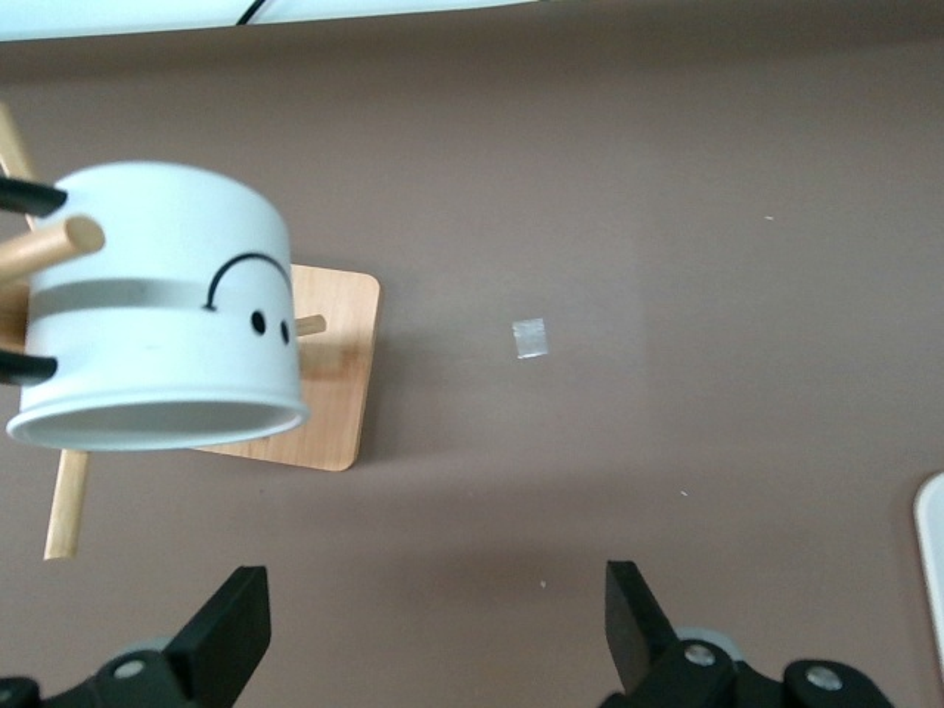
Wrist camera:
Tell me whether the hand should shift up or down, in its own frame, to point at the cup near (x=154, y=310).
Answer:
up
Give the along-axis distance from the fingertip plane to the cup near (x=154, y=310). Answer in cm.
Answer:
0.9 centimeters
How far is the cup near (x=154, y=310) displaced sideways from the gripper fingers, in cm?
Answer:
8.4 centimeters left
